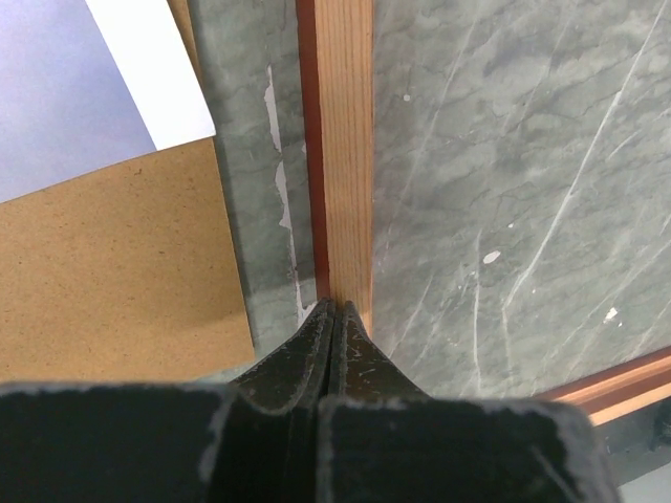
d(the point at (505, 322), the point at (536, 234)) (centimeters) = 4.8
d(the point at (442, 68), the point at (73, 137)) (centimeters) = 10.7
d(the point at (13, 230), the point at (590, 257)) (centimeters) = 22.7
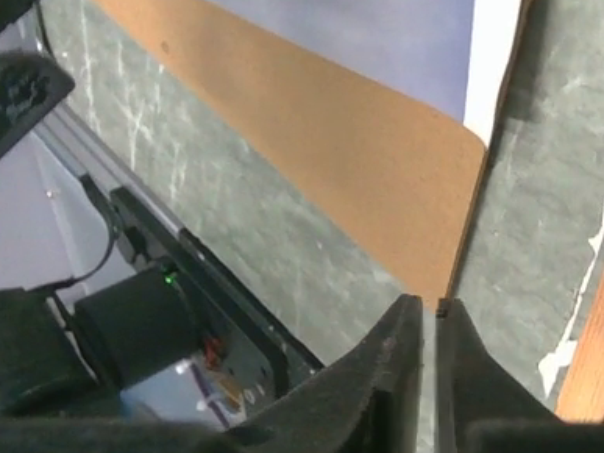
d(the point at (130, 283), the point at (386, 250)) (centimeters) = 23.6
d(the point at (163, 124), the point at (233, 124)) (centimeters) = 9.7
d(the point at (573, 236), the point at (550, 264)) (centimeters) = 1.5
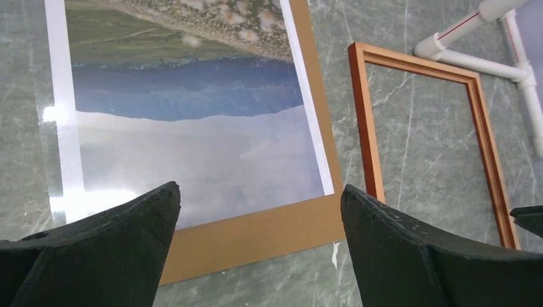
d(the point at (232, 26), the point at (53, 192)) (centimeters) = 27.8
d(the point at (245, 262), the point at (299, 142)) (centimeters) = 16.5
d(the point at (200, 114), the point at (490, 34)) (centimeters) = 76.1
